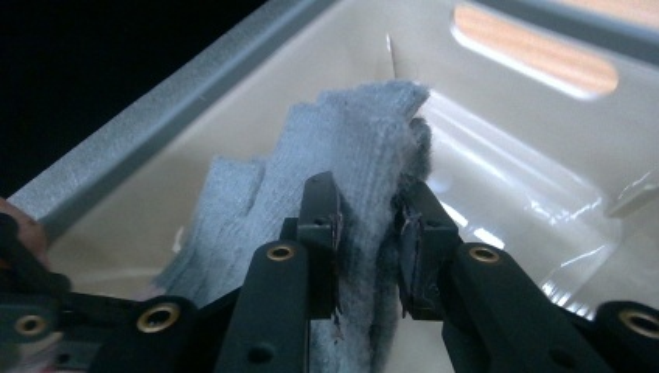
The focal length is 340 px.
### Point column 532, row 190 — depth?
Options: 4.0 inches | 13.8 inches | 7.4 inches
7.4 inches

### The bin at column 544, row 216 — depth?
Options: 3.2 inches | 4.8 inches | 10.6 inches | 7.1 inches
7.1 inches

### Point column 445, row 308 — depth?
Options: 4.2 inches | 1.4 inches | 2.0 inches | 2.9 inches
2.9 inches

